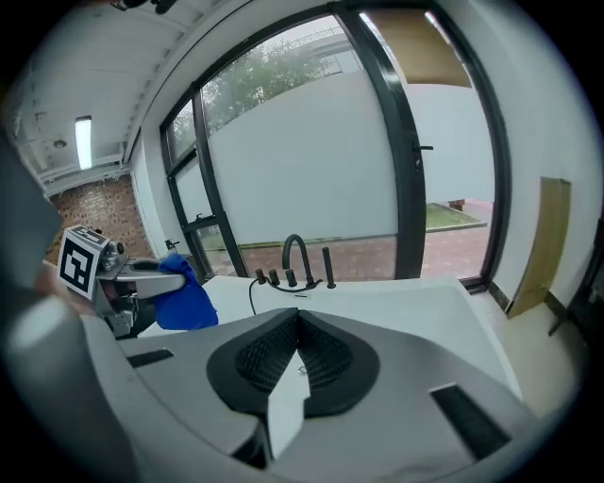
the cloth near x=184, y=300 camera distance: 18 centimetres
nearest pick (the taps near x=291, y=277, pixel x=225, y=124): The taps near x=291, y=277
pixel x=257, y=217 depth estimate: 124 centimetres
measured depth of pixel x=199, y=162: 114 centimetres
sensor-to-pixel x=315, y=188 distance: 98 centimetres
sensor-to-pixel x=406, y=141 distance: 64 centimetres
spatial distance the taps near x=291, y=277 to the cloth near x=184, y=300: 55 centimetres
